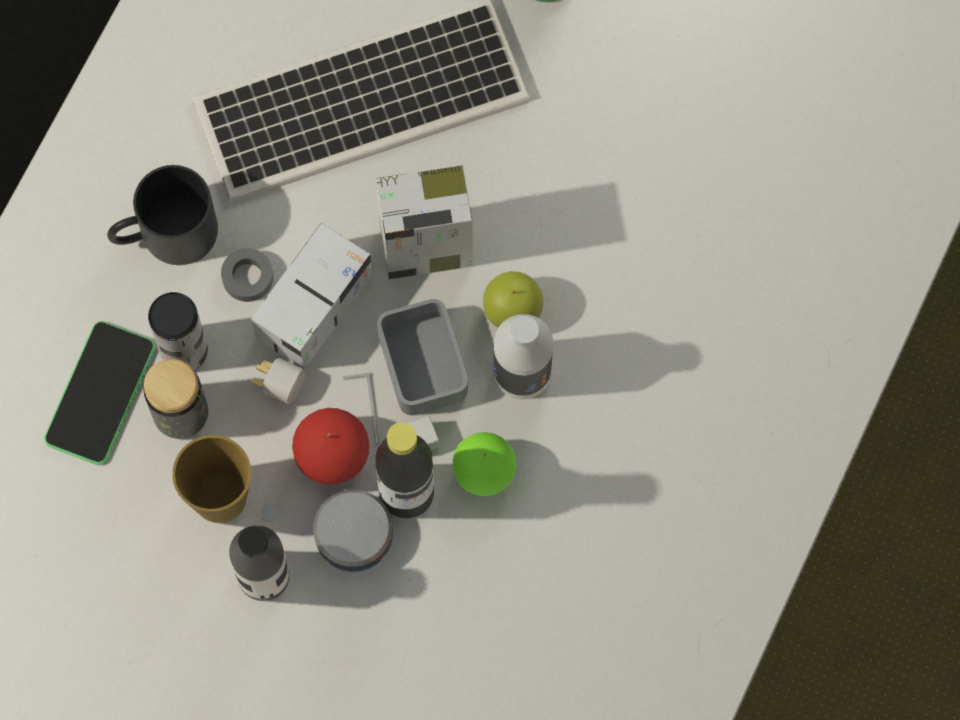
[request] Is the bottle at (259, 563) less than 5 m from the camera?
[reply] yes
[request] How far is the surface at (580, 486) to the jar at (175, 399)?
[reply] ~0.45 m
[request] I'd like the distance from the camera to the charger at (280, 379).
[reply] ~3.26 m
[request] Quick check: how far is the surface at (916, 375) from the bottle at (259, 563)?
[reply] ~1.31 m
[request] Quick one: depth of the mug at (171, 216)?
[reply] ~3.35 m
[request] Using depth, how far is the mug at (171, 216) from the charger at (280, 379)?
[reply] ~0.24 m
[request] I'm checking: the surface at (481, 441) further than 1 m from the camera?
[reply] yes
